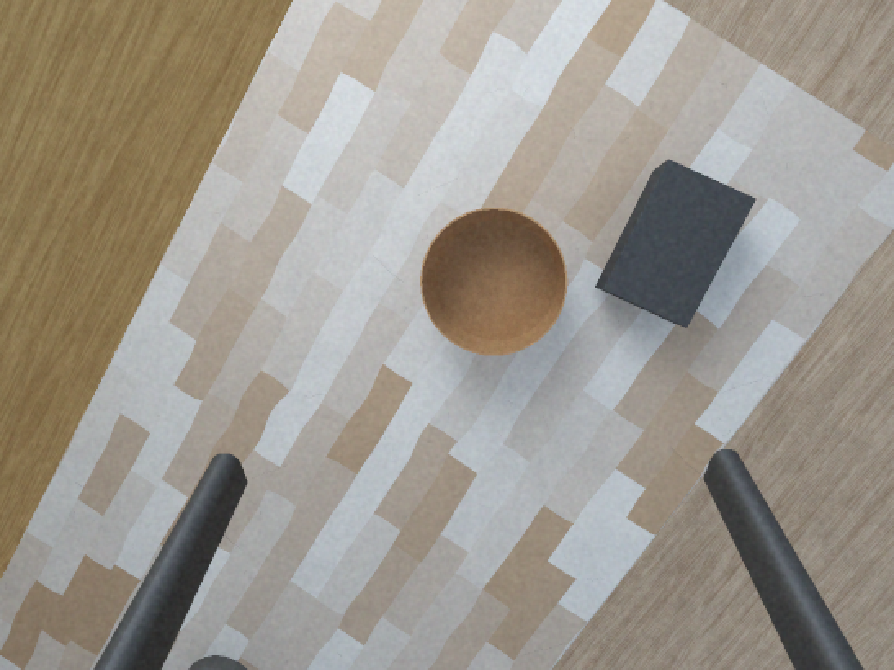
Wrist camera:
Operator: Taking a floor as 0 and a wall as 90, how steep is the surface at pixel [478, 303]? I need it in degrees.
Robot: 0°
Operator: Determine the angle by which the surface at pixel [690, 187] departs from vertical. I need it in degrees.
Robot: 90°
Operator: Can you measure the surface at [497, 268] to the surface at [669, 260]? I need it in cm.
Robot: 15 cm
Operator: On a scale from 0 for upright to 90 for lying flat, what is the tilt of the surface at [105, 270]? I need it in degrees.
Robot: 0°
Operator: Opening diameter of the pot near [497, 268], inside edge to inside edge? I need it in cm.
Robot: 12 cm
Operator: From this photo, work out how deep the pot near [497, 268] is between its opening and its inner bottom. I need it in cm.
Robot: 6 cm
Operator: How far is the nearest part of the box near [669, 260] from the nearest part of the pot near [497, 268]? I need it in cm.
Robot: 3 cm
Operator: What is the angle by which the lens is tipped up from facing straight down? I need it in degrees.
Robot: 12°
